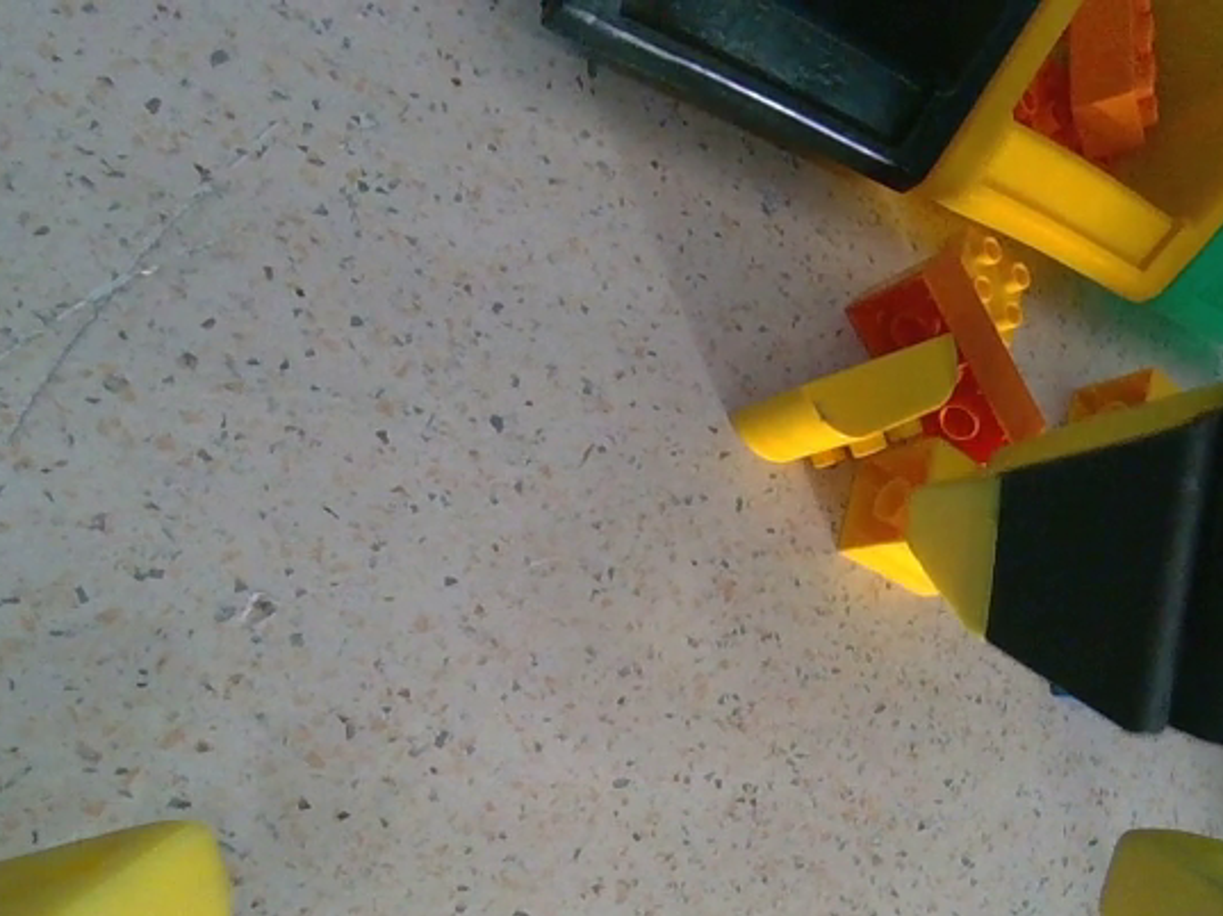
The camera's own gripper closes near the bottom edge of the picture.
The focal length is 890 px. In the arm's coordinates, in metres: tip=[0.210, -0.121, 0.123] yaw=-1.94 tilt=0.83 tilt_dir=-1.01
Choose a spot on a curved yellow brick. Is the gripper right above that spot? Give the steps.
Curved yellow brick: pixel (852, 409)
Where the gripper would land: (368, 777)
Offset right in the image ≈ 0.111 m
Offset up in the image ≈ 0.091 m
Image right, in the arm's axes = (cos(yaw), sin(yaw)) = (cos(-1.94), sin(-1.94)) = (-0.361, -0.933)
Image up, in the arm's axes = (-sin(yaw), cos(yaw)) = (0.933, -0.361)
Move = offset right × image right + offset up × image up = 0.111 × (-0.361, -0.933) + 0.091 × (0.933, -0.361) = (0.045, -0.136) m
New position = tip + move = (0.210, -0.121) + (0.045, -0.136) = (0.255, -0.257) m
Distance to move = √(0.045² + (-0.136)²) = 0.143 m
Lined up (within 0.02 m)? 0.143 ≥ 0.02, so no
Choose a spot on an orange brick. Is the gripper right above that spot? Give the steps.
Orange brick: pixel (987, 342)
Where the gripper would land: (368, 777)
Offset right in the image ≈ 0.166 m
Offset up in the image ≈ 0.121 m
Image right, in the arm's axes = (cos(yaw), sin(yaw)) = (cos(-1.94), sin(-1.94)) = (-0.361, -0.933)
Image up, in the arm's axes = (-sin(yaw), cos(yaw)) = (0.933, -0.361)
Move = offset right × image right + offset up × image up = 0.166 × (-0.361, -0.933) + 0.121 × (0.933, -0.361) = (0.053, -0.199) m
New position = tip + move = (0.210, -0.121) + (0.053, -0.199) = (0.263, -0.320) m
Distance to move = √(0.053² + (-0.199)²) = 0.206 m
Lined up (within 0.02 m)? 0.206 ≥ 0.02, so no
